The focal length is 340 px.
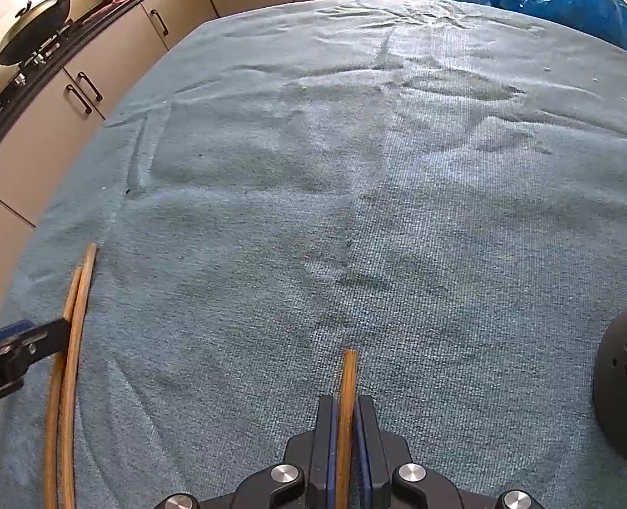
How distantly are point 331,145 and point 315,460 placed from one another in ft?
0.535

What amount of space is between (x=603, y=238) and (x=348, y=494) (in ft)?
0.557

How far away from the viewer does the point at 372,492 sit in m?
0.064

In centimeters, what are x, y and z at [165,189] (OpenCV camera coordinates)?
(-9.7, -4.6, 20.9)

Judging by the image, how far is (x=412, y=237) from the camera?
14.9 centimetres

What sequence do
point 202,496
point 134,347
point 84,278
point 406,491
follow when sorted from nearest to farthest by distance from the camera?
point 406,491 < point 202,496 < point 134,347 < point 84,278

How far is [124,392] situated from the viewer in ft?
0.475

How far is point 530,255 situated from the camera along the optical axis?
132mm

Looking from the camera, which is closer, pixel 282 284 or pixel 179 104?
pixel 282 284

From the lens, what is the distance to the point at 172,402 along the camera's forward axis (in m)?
0.137

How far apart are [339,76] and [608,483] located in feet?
0.941

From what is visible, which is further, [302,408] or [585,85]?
[585,85]

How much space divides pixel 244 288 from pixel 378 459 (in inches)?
3.98

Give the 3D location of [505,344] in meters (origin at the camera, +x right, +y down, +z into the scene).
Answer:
(0.076, 0.033, 0.117)

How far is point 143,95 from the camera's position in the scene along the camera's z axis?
1.008 ft

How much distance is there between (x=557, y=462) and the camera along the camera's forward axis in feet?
0.287

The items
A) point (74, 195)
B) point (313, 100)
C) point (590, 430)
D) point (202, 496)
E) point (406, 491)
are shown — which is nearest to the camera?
point (406, 491)

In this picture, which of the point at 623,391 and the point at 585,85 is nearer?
the point at 623,391

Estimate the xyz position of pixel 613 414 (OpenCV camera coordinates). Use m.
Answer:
(0.113, 0.054, 0.080)

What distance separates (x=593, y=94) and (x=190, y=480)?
1.184 ft

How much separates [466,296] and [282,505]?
10.6cm

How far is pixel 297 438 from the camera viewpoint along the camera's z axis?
9.0 centimetres

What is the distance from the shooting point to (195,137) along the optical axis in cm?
23.0
